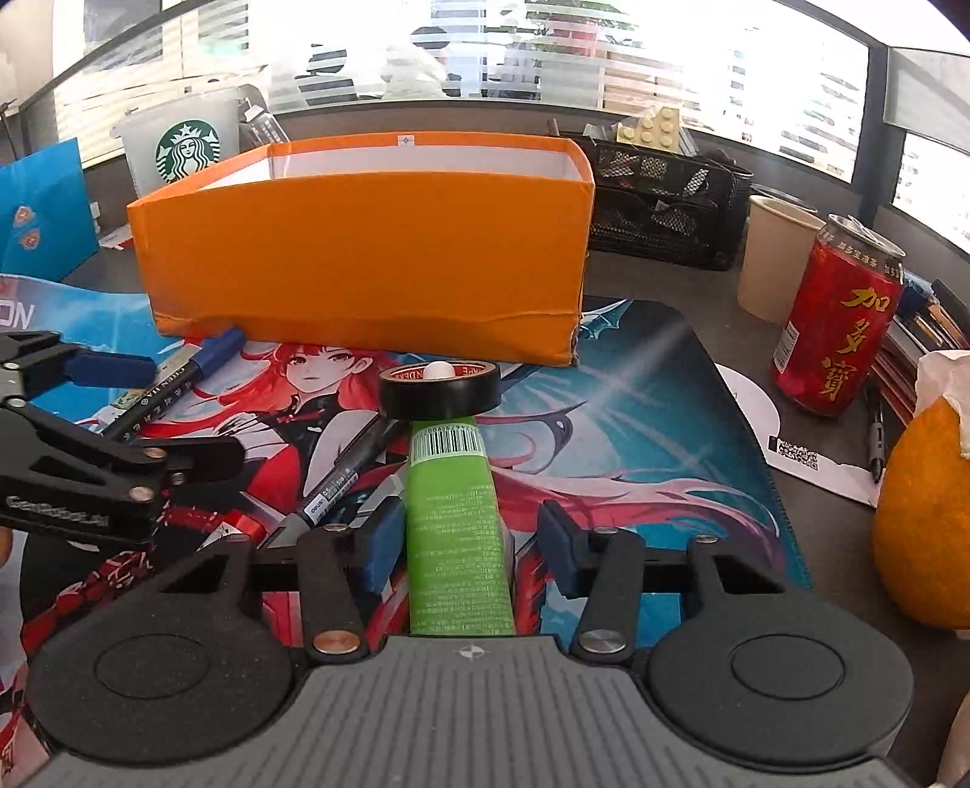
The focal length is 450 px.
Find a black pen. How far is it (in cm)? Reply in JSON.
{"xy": [351, 461], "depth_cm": 18.3}
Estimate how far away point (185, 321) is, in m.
0.262
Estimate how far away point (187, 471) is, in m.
0.140
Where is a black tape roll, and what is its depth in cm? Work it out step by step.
Location: (439, 388)
Edges: (379, 394), (500, 387)
Apparent span = √((500 - 379)² + (394 - 387)²) = 121 px
Actual span ≈ 5.2 cm
Depth = focal length × actual span / apparent span = 450 × 5.2 / 121 = 19.3 cm
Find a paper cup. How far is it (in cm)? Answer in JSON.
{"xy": [776, 261], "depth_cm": 28.1}
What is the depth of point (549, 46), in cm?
37.7
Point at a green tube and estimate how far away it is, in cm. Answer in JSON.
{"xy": [454, 534], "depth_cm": 12.7}
